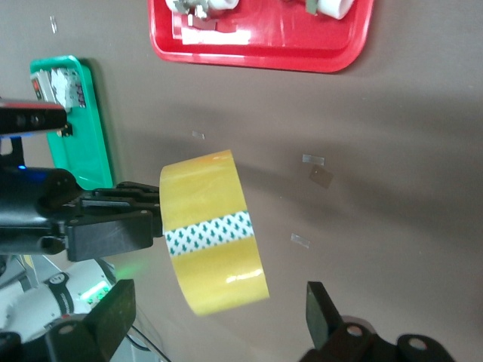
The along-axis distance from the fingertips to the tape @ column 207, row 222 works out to three centimetres.
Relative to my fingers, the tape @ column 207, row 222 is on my left.
